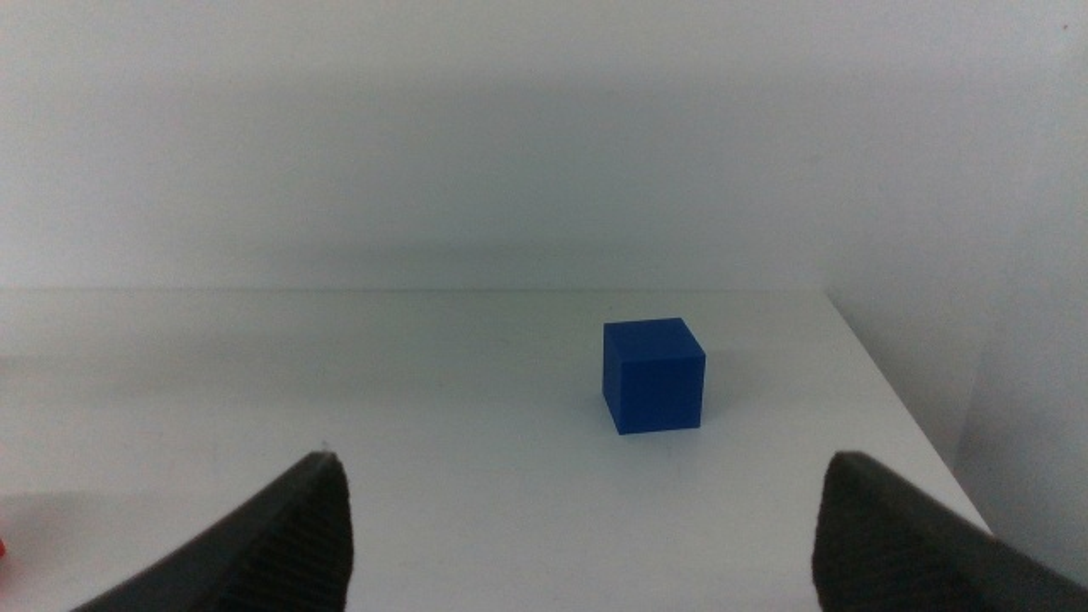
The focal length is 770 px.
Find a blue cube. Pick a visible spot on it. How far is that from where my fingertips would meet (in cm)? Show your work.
Where the fingertips would meet: at (580, 517), depth ~ 11.9 cm
Blue cube: at (655, 374), depth ~ 44.0 cm
Ahead = object depth - fingertip depth = 44.0 - 11.9 = 32.1 cm
Right of the fingertips ~ 6.3 cm
Down from the fingertips ~ 0.5 cm
Straight-line distance = sqrt(ahead**2 + right**2 + down**2) = sqrt(32.1**2 + 6.3**2 + 0.5**2) = 32.7 cm
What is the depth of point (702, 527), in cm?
38.6
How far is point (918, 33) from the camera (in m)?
0.555
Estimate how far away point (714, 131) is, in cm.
59.0
